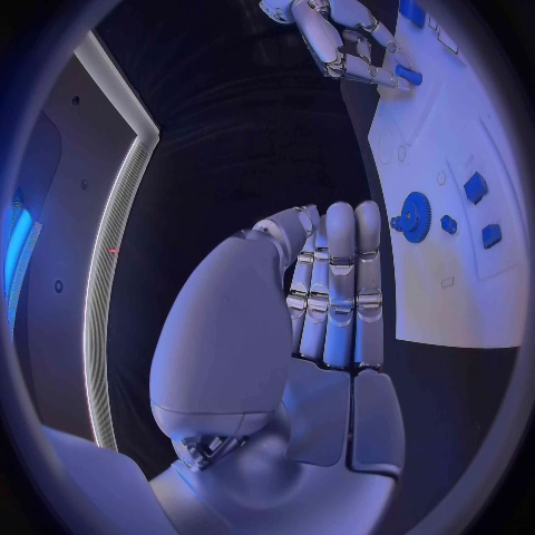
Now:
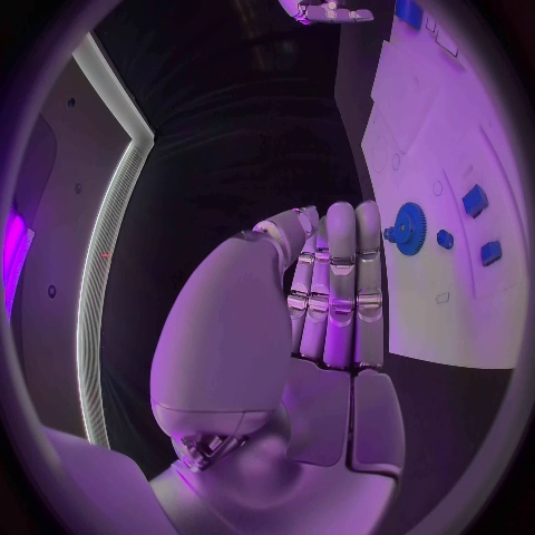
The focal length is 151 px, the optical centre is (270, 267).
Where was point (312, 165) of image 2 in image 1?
[318, 158]
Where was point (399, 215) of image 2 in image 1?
[405, 204]
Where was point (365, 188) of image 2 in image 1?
[371, 180]
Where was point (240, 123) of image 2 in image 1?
[245, 117]
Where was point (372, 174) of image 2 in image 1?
[379, 166]
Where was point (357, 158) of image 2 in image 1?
[363, 151]
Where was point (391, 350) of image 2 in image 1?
[398, 336]
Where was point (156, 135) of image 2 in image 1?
[161, 130]
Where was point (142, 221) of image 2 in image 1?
[148, 215]
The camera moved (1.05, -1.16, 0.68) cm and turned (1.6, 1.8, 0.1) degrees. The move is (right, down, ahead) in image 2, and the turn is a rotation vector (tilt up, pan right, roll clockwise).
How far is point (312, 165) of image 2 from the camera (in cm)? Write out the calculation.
Same point in image 1: (318, 158)
Lens distortion: too large to triangulate
Depth by eye ≈ 66.6 cm
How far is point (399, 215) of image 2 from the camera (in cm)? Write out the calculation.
Same point in image 1: (405, 204)
Lens distortion: too large to triangulate
Depth by eye ≈ 16.9 cm
